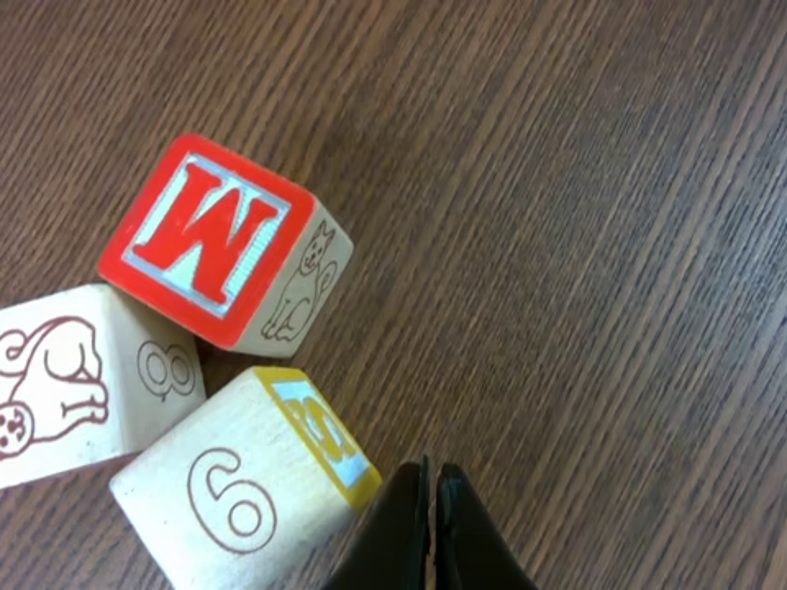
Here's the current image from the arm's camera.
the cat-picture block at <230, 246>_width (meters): 0.039
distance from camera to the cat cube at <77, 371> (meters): 0.089
